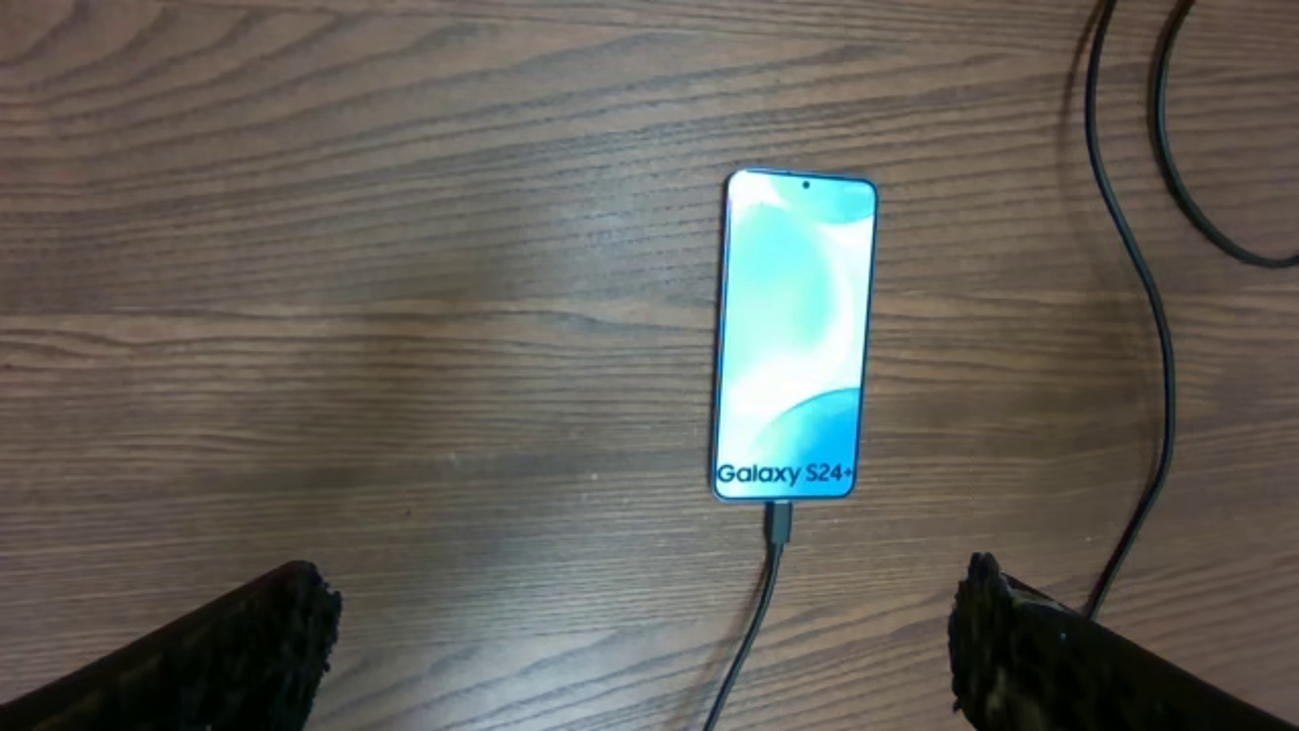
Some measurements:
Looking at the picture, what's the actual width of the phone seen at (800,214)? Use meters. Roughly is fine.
0.07 m
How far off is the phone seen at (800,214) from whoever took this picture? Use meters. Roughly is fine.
0.31 m
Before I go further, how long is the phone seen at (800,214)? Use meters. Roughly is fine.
0.16 m
